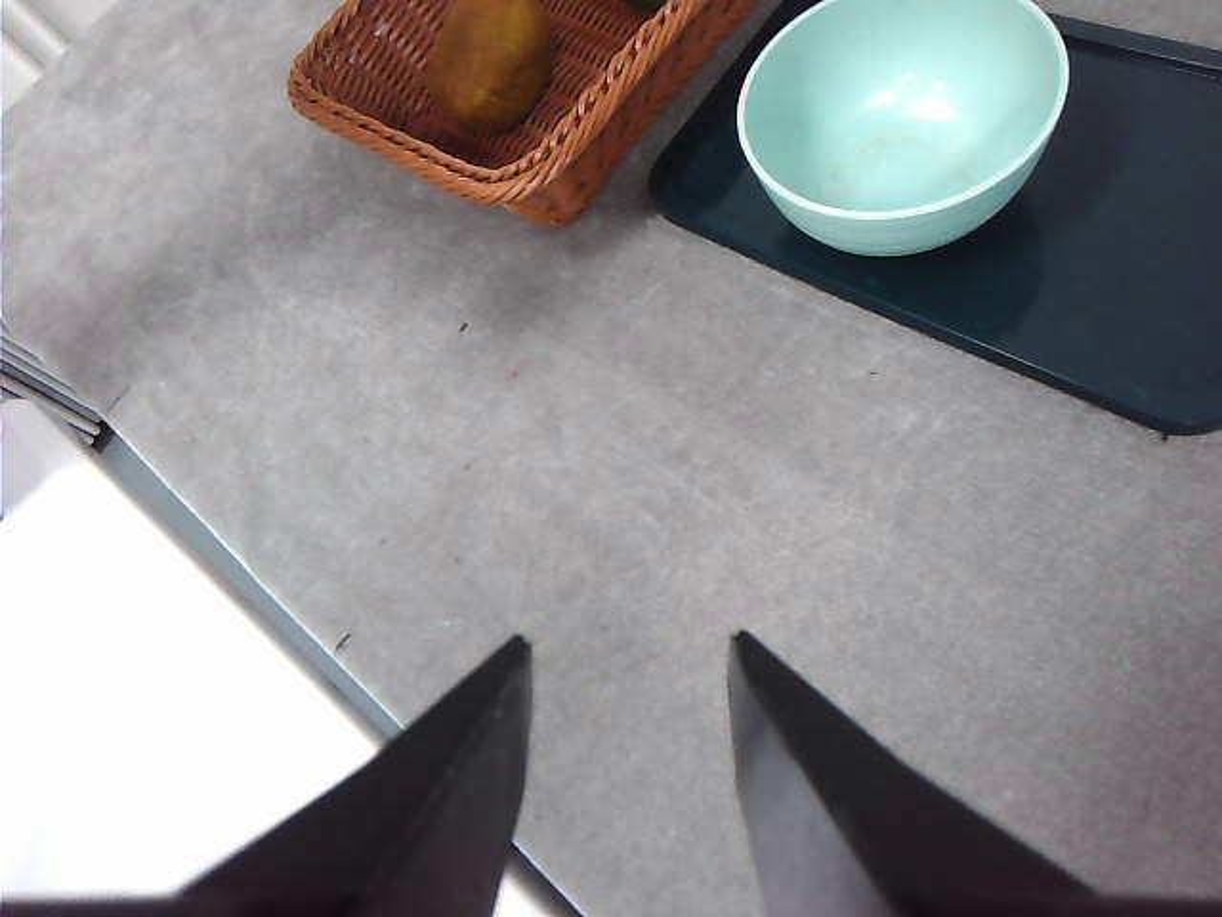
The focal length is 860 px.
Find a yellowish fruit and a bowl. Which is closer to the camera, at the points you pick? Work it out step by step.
Yellowish fruit: at (493, 60), depth ≈ 43.4 cm
Bowl: at (902, 113), depth ≈ 38.9 cm
Comparison: 38.9 < 43.4
Answer: bowl
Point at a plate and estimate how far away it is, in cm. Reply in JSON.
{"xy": [1108, 287], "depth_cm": 33.0}
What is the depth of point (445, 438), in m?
0.402
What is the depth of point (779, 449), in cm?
34.7
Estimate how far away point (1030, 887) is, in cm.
6.6
